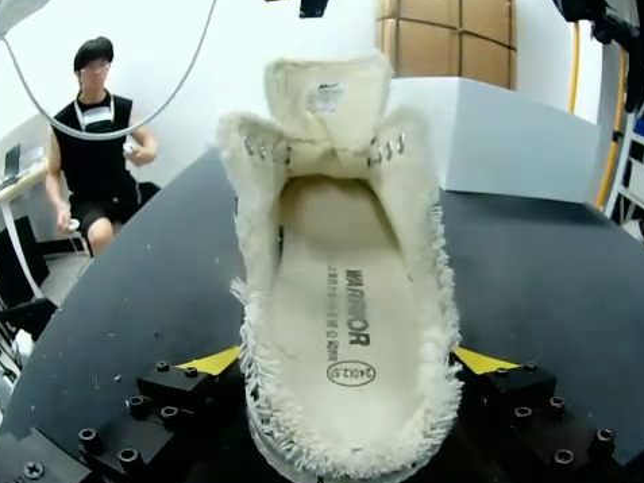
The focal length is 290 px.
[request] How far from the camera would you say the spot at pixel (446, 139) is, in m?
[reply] ~0.310 m
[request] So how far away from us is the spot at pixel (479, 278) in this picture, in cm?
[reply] ~17.7 cm
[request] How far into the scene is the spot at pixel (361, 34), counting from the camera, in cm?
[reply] ~116.7 cm
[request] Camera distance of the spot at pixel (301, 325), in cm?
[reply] ~11.6 cm
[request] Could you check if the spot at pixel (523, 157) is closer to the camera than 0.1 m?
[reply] Nope
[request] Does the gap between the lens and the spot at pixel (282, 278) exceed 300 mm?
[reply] Nope
